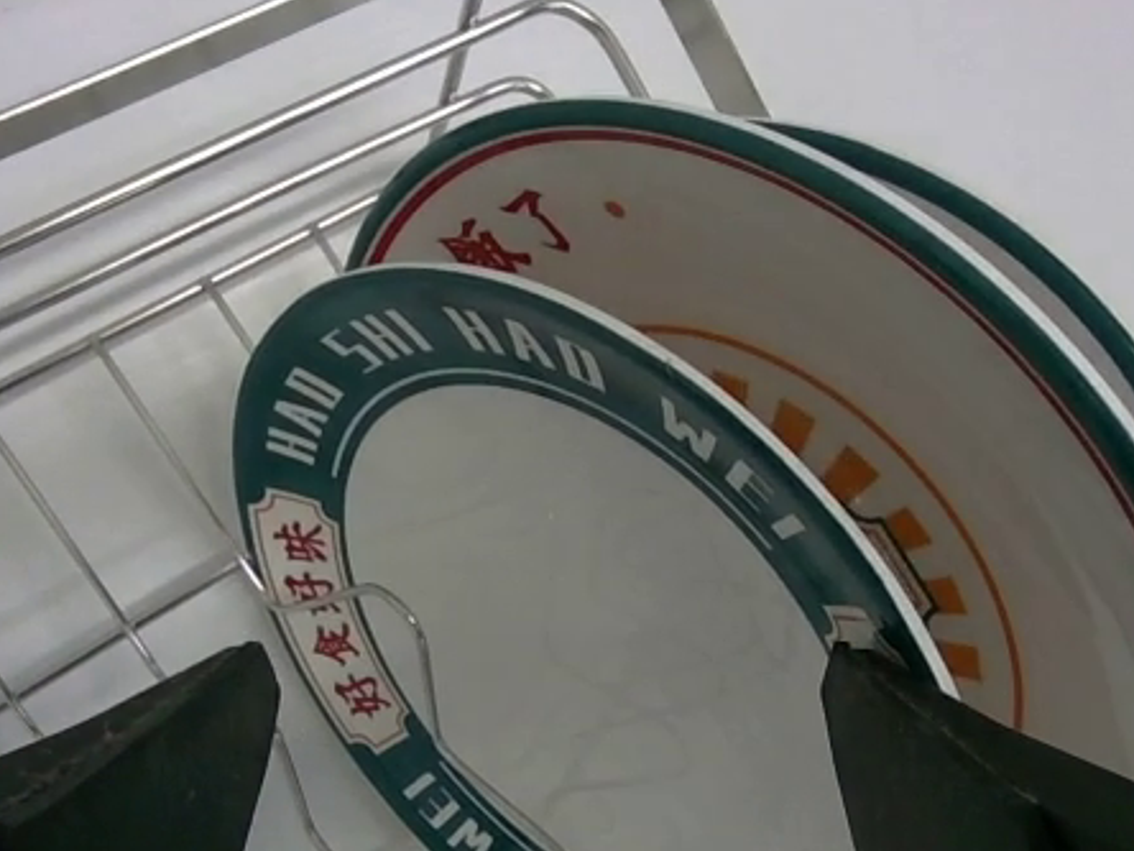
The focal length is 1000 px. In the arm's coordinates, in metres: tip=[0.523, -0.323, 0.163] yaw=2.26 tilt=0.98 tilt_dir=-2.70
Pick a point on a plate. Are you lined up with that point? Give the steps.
Plate: pixel (1035, 527)
Spot straight below the gripper: (420, 645)
Offset right in the picture ~ 0.063 m
Offset up in the picture ~ 0.020 m
Picture right, in the arm's axes = (cos(yaw), sin(yaw)) = (cos(2.26), sin(2.26)) = (-0.636, 0.772)
Picture up, in the arm's axes = (-sin(yaw), cos(yaw)) = (-0.772, -0.636)
Move = offset right * picture right + offset up * picture up = 0.063 * (-0.636, 0.772) + 0.020 * (-0.772, -0.636) = (-0.056, 0.036) m
New position = tip + move = (0.523, -0.323) + (-0.056, 0.036) = (0.467, -0.287) m
Length of the move = sqrt((-0.056)**2 + 0.036**2) = 0.067 m
Lined up (within 0.02 m)? 0.067 >= 0.02, so no
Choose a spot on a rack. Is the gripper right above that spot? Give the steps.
Rack: pixel (3, 527)
Spot straight below the gripper: (420, 645)
Offset right in the picture ~ -0.095 m
Offset up in the picture ~ 0.029 m
Picture right, in the arm's axes = (cos(yaw), sin(yaw)) = (cos(2.26), sin(2.26)) = (-0.636, 0.772)
Picture up, in the arm's axes = (-sin(yaw), cos(yaw)) = (-0.772, -0.636)
Move = offset right * picture right + offset up * picture up = -0.095 * (-0.636, 0.772) + 0.029 * (-0.772, -0.636) = (0.038, -0.092) m
New position = tip + move = (0.523, -0.323) + (0.038, -0.092) = (0.561, -0.415) m
Length of the move = sqrt(0.038**2 + (-0.092)**2) = 0.100 m
Lined up (within 0.02 m)? 0.100 >= 0.02, so no
